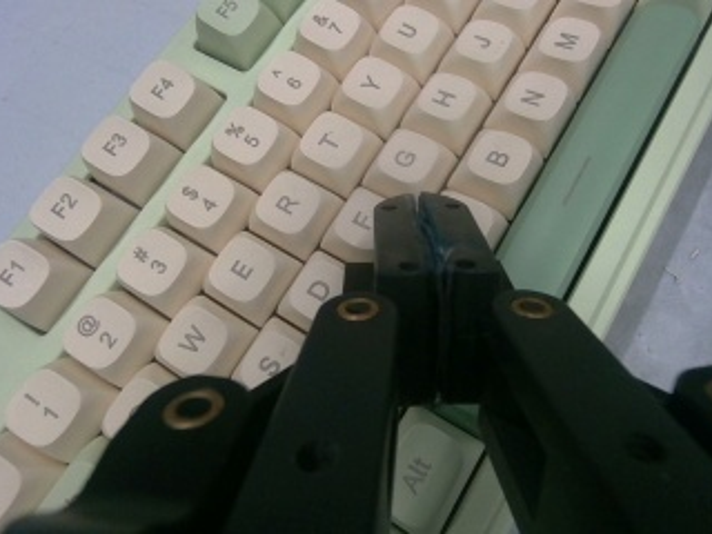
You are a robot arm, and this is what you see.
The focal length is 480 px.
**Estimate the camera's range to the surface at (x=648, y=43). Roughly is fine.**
Approx. 11 centimeters.

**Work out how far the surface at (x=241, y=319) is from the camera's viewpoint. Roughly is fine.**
Approx. 11 centimeters.

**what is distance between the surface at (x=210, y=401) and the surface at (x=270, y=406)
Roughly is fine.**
Approx. 1 centimeter.

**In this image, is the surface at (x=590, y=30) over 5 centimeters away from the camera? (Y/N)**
Y.

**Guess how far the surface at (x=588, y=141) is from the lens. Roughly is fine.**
Approx. 11 centimeters.

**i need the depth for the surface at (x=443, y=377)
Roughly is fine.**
Approx. 8 centimeters.

